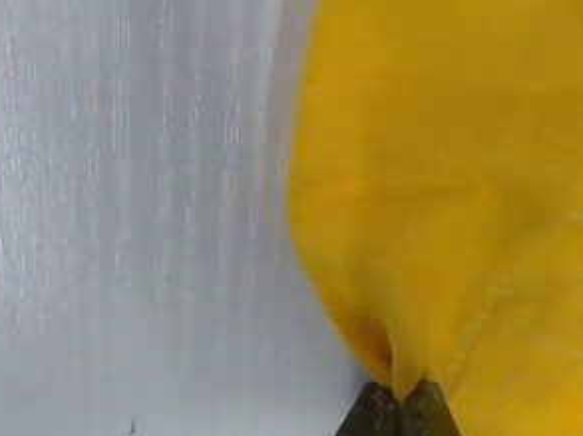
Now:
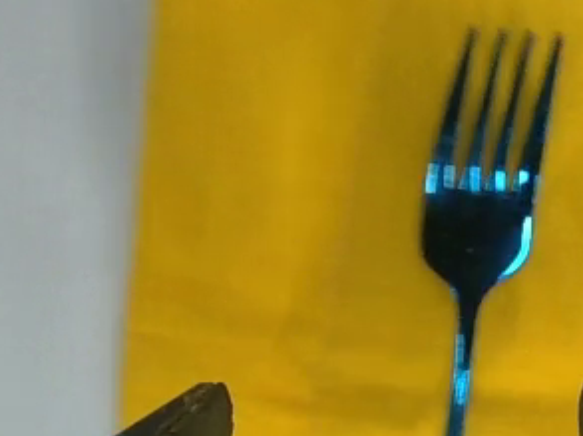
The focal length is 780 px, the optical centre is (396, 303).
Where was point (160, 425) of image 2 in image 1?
on the gripper
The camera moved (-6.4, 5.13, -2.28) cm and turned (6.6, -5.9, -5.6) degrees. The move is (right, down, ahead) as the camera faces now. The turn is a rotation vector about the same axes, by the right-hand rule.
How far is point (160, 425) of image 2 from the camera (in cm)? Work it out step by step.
Match in image 1: it moves with the camera, so can't triangulate
Depth by eye ≈ 11.9 cm
